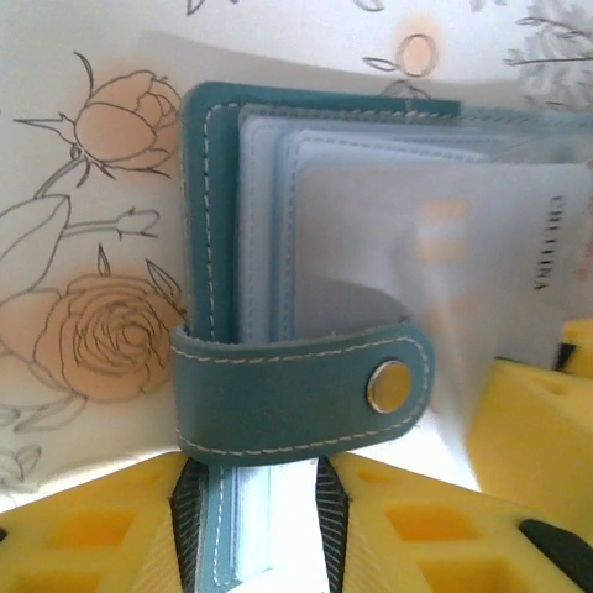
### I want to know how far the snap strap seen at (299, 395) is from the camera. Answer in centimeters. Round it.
~8 centimetres

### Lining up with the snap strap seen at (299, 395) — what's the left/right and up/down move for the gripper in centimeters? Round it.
1 centimetre to the right, then 2 centimetres up

